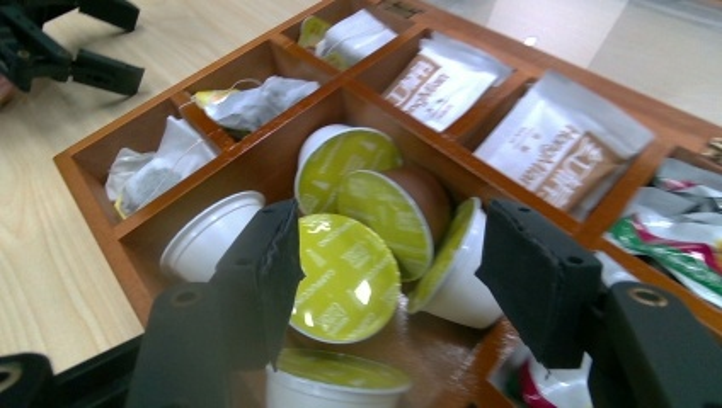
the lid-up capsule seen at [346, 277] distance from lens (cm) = 14.1
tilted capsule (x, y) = [452, 274]
